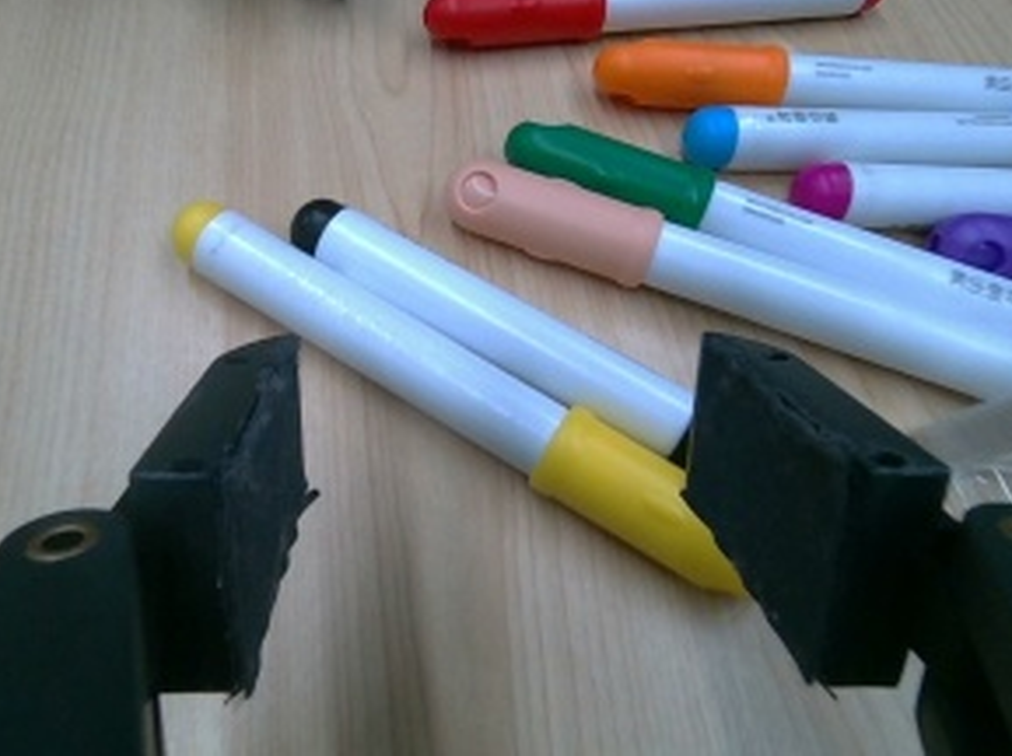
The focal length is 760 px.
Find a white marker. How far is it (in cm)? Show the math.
Pixel: (576, 369)
Opposite edges: (476, 352), (508, 294)
Apparent size = sqrt((508 - 476)^2 + (352 - 294)^2) = 66 px
Actual size: about 1.3 cm
Distance from the camera = focal length * actual size / apparent size = 760 * 1.3 / 66 = 15.0 cm
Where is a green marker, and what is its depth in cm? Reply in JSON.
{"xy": [621, 169], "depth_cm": 16.9}
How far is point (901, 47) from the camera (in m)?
0.221
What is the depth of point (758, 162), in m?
0.183
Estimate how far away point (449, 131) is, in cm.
19.2
